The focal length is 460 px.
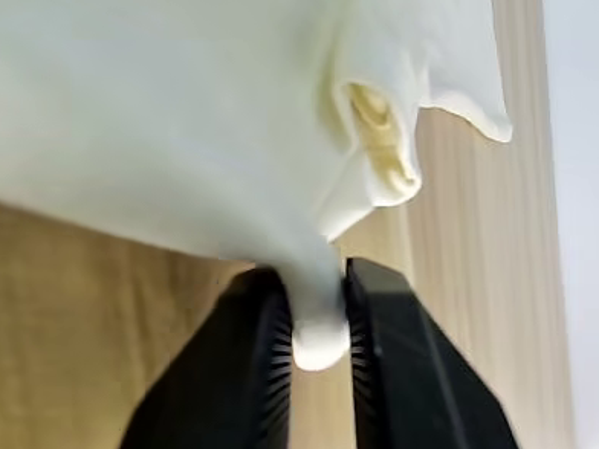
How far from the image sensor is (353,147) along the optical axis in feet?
0.491

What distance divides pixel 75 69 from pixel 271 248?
5.2cm

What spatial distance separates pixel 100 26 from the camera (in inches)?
3.81

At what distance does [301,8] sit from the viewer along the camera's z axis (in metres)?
0.140

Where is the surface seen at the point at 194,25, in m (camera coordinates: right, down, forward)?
(-0.026, -0.050, 0.116)

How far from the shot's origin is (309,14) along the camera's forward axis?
0.466 feet

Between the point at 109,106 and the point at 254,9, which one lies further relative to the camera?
the point at 254,9

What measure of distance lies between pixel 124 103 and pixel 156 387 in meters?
0.060

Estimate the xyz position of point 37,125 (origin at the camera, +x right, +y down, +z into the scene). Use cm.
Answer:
(-5.0, -1.9, 8.6)

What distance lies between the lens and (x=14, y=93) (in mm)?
84

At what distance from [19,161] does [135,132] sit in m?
0.022

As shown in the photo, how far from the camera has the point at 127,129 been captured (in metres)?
0.095

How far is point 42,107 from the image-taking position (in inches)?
3.40

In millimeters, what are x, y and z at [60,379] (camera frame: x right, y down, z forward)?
(-45, 29, 84)

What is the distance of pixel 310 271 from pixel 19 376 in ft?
0.183

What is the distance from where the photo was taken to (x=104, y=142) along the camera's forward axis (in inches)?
3.63

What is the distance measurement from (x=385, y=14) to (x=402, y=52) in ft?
0.050

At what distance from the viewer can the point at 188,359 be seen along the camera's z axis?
67 mm

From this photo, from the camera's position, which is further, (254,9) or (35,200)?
(254,9)
